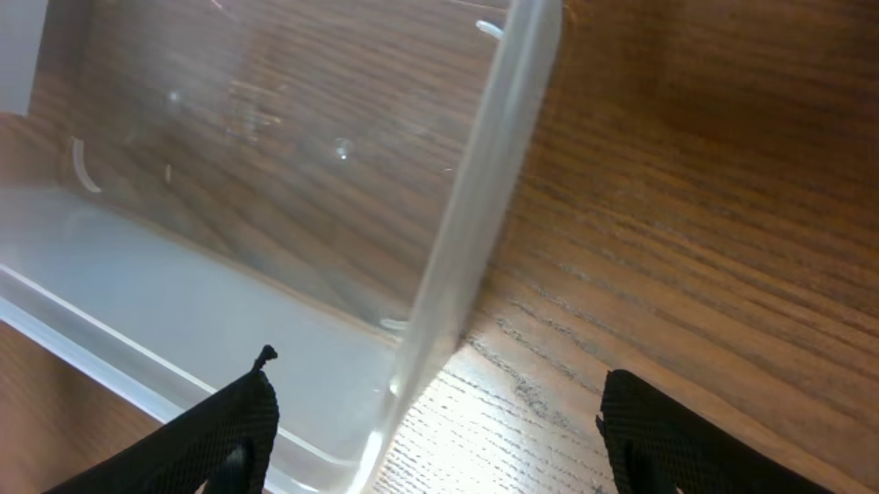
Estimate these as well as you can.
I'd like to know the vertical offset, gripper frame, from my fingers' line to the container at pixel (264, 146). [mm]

20mm up

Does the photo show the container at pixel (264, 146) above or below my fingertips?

above

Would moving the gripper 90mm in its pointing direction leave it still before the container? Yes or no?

yes

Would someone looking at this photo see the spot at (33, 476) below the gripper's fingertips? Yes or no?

yes

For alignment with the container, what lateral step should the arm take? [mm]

94mm left

